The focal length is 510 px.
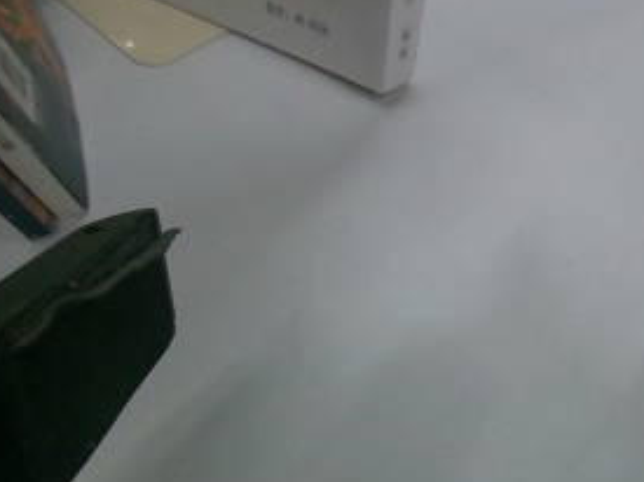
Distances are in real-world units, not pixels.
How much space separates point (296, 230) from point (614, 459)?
9.8 centimetres

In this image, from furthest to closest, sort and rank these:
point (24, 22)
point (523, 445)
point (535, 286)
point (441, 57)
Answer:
1. point (441, 57)
2. point (24, 22)
3. point (535, 286)
4. point (523, 445)

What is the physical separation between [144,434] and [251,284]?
4.2 centimetres

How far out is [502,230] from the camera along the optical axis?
14.3cm

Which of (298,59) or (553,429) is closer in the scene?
(553,429)

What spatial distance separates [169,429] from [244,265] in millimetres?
44

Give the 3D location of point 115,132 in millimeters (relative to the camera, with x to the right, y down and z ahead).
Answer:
(-64, -34, 168)

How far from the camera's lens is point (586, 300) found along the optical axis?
13.0 cm

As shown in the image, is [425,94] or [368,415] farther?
[425,94]

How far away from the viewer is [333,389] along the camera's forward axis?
122mm

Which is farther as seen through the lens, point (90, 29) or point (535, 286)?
point (90, 29)

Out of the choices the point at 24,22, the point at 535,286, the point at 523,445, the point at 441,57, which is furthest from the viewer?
the point at 441,57

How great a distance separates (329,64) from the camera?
0.574 feet

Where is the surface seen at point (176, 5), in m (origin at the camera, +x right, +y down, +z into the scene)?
(-0.055, -0.090, 0.200)

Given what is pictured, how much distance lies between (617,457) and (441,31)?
15.6 centimetres

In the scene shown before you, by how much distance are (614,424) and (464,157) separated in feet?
0.284

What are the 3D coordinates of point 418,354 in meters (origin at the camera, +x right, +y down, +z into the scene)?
(0.024, 0.028, 0.125)

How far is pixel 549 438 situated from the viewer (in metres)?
0.113

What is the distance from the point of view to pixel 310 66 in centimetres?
18.2

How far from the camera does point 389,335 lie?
0.128 metres

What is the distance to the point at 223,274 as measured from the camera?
0.140 metres

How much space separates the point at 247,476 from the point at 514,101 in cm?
14.2

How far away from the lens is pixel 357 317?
13.2 centimetres
